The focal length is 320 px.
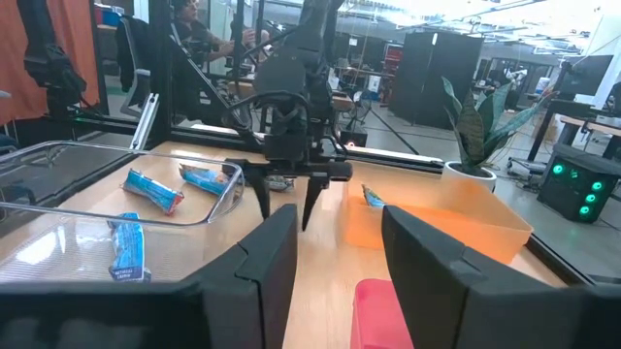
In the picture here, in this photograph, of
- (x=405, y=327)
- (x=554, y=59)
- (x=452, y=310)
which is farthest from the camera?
(x=554, y=59)

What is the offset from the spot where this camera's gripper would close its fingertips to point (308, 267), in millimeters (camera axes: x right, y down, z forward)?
(-11, 95, 278)

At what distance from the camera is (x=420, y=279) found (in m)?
0.079

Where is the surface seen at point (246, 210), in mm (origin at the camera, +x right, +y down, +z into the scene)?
(-98, 56, 497)

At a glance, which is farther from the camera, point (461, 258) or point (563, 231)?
point (563, 231)

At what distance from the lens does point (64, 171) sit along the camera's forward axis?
16.78 inches

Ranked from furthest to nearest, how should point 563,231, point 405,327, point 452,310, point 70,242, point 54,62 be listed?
point 563,231 > point 54,62 > point 70,242 > point 405,327 > point 452,310

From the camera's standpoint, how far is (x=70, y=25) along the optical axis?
2337 millimetres

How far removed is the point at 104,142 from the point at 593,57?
3.567 metres

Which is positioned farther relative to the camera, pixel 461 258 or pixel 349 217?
pixel 349 217

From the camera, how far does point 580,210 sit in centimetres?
235.1

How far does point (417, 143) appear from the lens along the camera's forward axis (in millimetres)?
3486

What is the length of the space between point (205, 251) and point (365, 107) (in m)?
4.340

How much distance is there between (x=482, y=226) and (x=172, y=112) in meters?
0.682

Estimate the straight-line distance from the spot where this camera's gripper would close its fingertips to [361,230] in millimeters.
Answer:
339

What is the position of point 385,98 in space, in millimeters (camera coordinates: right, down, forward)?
(1077, -1077, 4397)

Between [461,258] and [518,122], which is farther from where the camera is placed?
[518,122]

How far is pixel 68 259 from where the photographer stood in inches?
13.31

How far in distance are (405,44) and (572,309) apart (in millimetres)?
4722

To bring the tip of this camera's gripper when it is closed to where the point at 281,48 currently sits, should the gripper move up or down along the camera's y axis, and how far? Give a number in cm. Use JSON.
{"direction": "up", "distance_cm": 17.8}

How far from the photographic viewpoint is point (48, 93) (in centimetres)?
70.0

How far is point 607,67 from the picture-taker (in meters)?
2.508

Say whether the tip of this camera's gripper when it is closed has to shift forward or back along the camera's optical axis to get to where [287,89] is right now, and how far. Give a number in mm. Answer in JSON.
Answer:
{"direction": "forward", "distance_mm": 272}

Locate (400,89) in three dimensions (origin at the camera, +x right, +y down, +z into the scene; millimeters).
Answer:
(1272, -1191, 4364)

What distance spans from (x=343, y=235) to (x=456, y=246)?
15.70 inches

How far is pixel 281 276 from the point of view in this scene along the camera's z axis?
3.10 inches

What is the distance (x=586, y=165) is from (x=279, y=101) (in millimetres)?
2865
